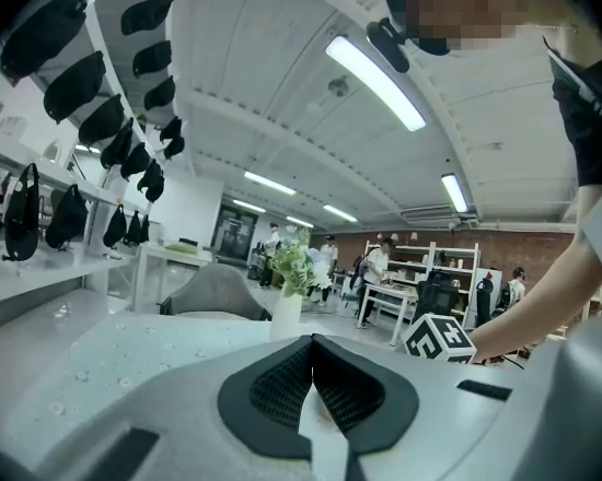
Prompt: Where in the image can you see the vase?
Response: (286, 313)

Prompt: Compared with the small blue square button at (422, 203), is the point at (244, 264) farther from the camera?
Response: no small blue square button in view

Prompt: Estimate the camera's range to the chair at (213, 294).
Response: 82 centimeters

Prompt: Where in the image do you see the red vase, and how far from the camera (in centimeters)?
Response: not found

